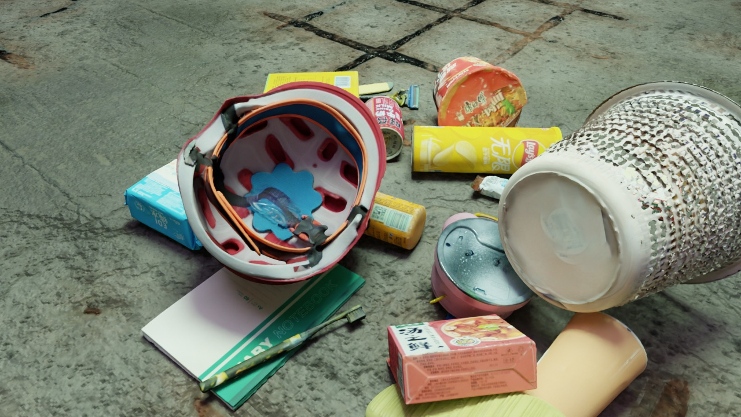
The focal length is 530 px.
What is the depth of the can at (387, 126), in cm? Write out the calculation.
Opposite edges: (374, 96), (397, 156)
Real size parallel to the image plane ≈ 10.0 cm
Size in pixels = √((397 − 374)² + (156 − 96)²) = 64 px
Depth = focal length × real size ÷ size in pixels = 530 × 10.0 ÷ 64 = 82.8 cm
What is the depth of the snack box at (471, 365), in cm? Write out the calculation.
Opposite edges: (388, 365), (536, 347)
Real size parallel to the image plane ≈ 13.8 cm
Size in pixels = √((536 − 388)² + (365 − 347)²) = 149 px
Depth = focal length × real size ÷ size in pixels = 530 × 13.8 ÷ 149 = 49.1 cm
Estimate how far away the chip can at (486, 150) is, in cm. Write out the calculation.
Opposite edges: (412, 137), (561, 138)
Real size parallel to the image plane ≈ 22.1 cm
Size in pixels = √((561 − 412)² + (138 − 137)²) = 149 px
Depth = focal length × real size ÷ size in pixels = 530 × 22.1 ÷ 149 = 78.6 cm
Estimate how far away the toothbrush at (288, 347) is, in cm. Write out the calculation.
Opposite edges: (200, 386), (363, 310)
Real size parallel to the image plane ≈ 18.7 cm
Size in pixels = √((363 − 200)² + (386 − 310)²) = 180 px
Depth = focal length × real size ÷ size in pixels = 530 × 18.7 ÷ 180 = 55.1 cm
